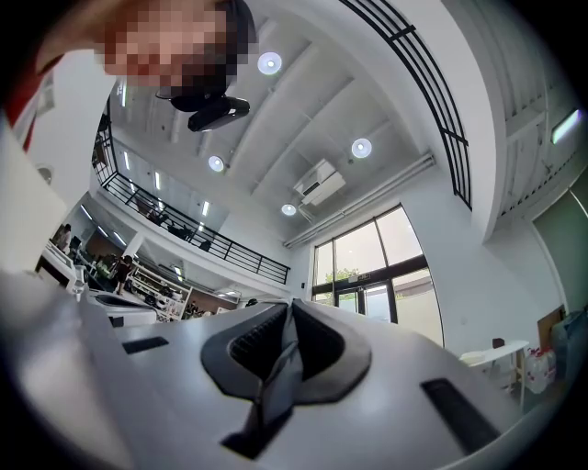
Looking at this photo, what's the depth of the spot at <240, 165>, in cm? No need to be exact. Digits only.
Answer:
525
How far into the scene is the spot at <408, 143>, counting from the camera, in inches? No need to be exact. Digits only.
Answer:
118
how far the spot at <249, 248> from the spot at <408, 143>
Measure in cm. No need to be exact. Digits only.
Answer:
665
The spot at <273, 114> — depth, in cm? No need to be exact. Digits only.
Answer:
358
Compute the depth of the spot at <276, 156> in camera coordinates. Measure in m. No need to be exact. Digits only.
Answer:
4.76
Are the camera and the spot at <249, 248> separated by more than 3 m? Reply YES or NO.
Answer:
YES
